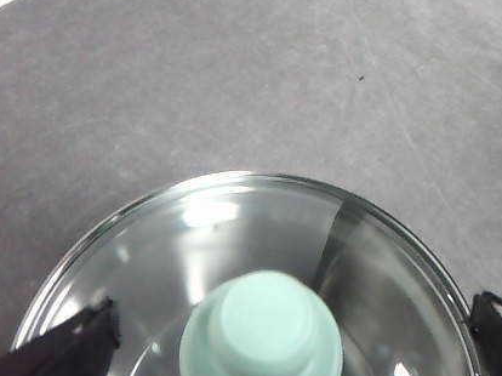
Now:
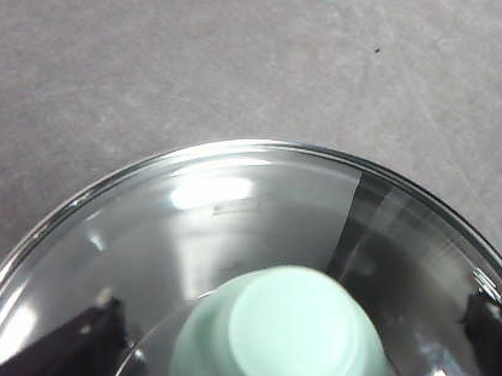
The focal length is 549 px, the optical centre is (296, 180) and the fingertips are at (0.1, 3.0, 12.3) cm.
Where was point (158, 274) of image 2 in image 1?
[169, 281]
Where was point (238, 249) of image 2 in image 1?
[235, 260]
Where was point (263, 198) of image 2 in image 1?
[255, 219]
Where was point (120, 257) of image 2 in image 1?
[139, 267]
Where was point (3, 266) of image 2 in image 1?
[53, 277]
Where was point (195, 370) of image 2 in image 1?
[197, 349]
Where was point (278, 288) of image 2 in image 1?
[256, 286]
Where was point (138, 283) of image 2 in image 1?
[154, 288]
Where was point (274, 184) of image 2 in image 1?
[265, 208]
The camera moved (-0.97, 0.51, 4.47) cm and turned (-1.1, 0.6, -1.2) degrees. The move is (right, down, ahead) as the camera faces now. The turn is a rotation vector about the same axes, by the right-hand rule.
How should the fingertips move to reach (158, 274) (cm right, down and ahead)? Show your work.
Match in image 1: (169, 281)
Lens distortion: small
With the camera's turn undone = (169, 281) rotated by (1.1, -0.6, 1.2) degrees = (161, 268)
Parallax in y = 268 - 274 = -6 px, too small to triangulate
Estimated depth ≈ 17.2 cm
Right of the camera = (x - centre x) × depth / focal length = (158 - 296) × 17.2 / 549 = -4.3 cm
Down from the camera = (y - centre y) × depth / focal length = (274 - 180) × 17.2 / 549 = 2.9 cm
Offset = (right, down, depth) - fingertips = (-4.3, 2.9, 17.2) - (0.1, 3.0, 12.3) = (-4.4, -0.1, 4.9) cm
Would closing now pinch that exact spot? no
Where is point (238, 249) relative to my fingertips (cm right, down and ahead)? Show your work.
Match in image 1: (235, 260)
Lens distortion: small, but the shift is too small to rely on once the turn is undone
Estimated depth ≈ 18.1 cm
Right of the camera = (x - centre x) × depth / focal length = (238 - 296) × 18.1 / 549 = -1.9 cm
Down from the camera = (y - centre y) × depth / focal length = (249 - 180) × 18.1 / 549 = 2.3 cm
Offset = (right, down, depth) - fingertips = (-1.9, 2.3, 18.1) - (0.1, 3.0, 12.3) = (-2.0, -0.7, 5.8) cm
Would closing now pinch that exact spot? no
